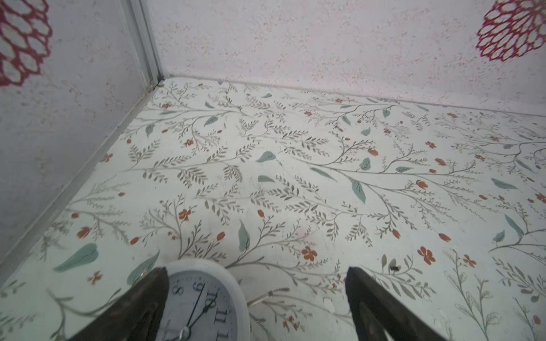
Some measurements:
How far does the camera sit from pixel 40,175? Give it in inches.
approx. 9.2 in
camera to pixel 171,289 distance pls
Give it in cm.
approx. 13.3 cm
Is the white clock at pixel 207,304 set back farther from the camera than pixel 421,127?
no
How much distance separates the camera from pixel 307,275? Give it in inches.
approx. 7.1 in
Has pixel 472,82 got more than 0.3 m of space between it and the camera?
yes
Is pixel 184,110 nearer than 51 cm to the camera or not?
yes
